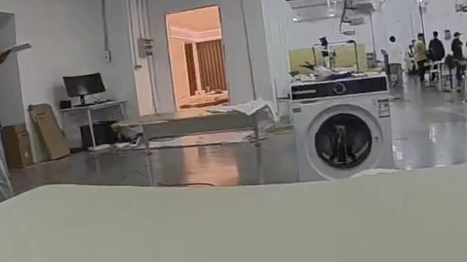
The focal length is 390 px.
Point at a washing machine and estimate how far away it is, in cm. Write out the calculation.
Pixel: (342, 116)
Edge pixels: (294, 133), (390, 122)
Size in the image = sqrt((390 - 294)^2 + (133 - 122)^2) = 97 px
Actual size ≈ 58.6 cm
Depth = focal length * actual size / size in the image = 390 * 58.6 / 97 = 235.6 cm
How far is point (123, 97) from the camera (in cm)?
713.6
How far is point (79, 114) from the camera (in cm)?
635.3
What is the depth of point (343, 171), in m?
2.303
